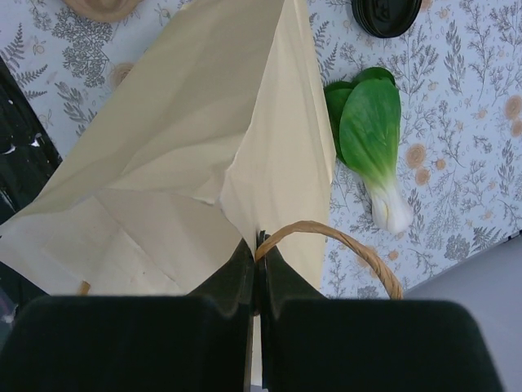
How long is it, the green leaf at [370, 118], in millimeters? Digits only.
134

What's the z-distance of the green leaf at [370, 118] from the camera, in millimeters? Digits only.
396

